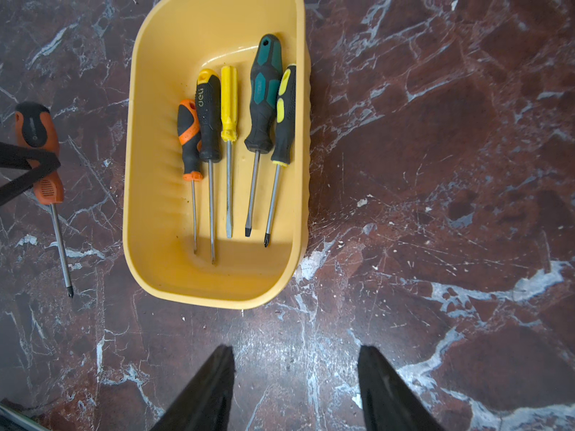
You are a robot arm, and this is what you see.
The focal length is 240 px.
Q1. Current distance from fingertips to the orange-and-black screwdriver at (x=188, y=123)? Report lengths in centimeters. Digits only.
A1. 23.6

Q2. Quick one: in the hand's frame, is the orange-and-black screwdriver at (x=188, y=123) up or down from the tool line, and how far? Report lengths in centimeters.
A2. up by 5.6

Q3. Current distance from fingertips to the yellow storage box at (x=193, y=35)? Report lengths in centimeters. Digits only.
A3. 28.3

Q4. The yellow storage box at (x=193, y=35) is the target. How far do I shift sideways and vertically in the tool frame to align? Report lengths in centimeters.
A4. left by 10.4; up by 13.1

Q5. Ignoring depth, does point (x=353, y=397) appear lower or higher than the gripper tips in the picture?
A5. lower

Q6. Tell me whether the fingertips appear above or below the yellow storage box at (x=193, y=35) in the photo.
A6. below

